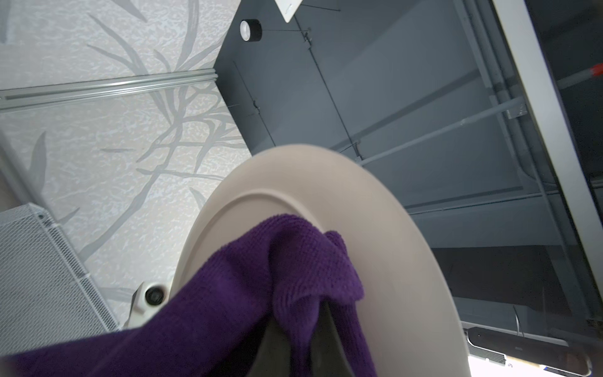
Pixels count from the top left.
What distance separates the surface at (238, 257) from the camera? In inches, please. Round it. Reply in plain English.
The surface at (238, 257) sits about 3 in away.
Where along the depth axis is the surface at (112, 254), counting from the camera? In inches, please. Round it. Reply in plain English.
The depth is 21 in.
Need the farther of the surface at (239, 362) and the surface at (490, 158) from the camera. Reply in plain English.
Looks like the surface at (490, 158).
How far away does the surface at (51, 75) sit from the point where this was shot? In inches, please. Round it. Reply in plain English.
I'd say 19 in.
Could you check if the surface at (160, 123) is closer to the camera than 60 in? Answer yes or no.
yes
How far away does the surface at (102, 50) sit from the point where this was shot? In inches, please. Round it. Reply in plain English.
Looks like 20 in.
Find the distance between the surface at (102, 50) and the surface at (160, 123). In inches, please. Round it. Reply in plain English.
Looks like 8 in.
